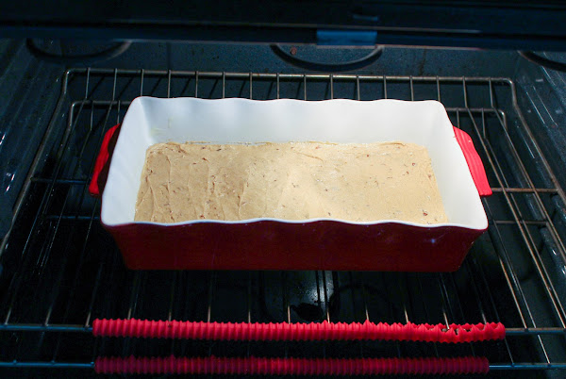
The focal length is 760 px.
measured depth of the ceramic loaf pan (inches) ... 26.3
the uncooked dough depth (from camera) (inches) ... 29.7
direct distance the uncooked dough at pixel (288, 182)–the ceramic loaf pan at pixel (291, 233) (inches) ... 3.9
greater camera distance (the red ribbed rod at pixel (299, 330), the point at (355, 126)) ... point at (355, 126)
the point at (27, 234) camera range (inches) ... 30.4
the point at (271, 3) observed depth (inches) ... 20.4
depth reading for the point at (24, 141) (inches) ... 30.6
